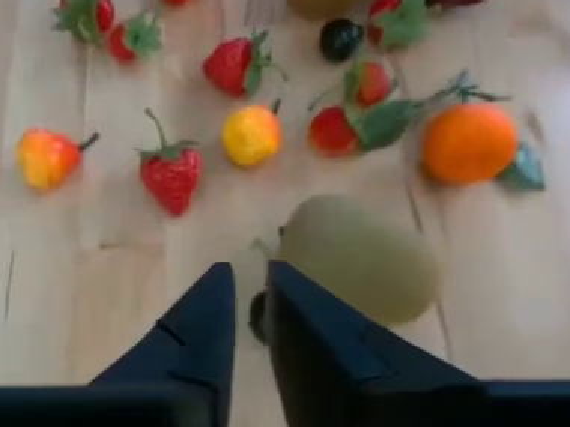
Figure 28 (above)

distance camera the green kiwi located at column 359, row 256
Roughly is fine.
21 cm
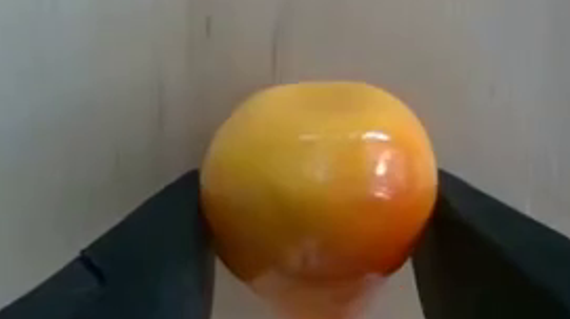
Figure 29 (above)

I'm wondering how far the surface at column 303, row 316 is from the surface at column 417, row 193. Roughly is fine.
2 cm
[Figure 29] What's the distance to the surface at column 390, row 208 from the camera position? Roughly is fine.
9 cm
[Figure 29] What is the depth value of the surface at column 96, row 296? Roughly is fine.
7 cm
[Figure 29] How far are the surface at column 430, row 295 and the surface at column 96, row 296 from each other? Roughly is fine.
5 cm
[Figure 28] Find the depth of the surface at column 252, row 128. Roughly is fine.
25 cm
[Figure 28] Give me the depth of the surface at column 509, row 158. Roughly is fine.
26 cm
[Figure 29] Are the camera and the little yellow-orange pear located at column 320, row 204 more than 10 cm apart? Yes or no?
no
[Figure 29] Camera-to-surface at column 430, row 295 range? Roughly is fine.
10 cm
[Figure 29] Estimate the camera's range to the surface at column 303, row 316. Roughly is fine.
9 cm
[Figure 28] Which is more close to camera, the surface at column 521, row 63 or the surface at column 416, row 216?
the surface at column 416, row 216
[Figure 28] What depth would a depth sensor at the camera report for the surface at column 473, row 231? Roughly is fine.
27 cm
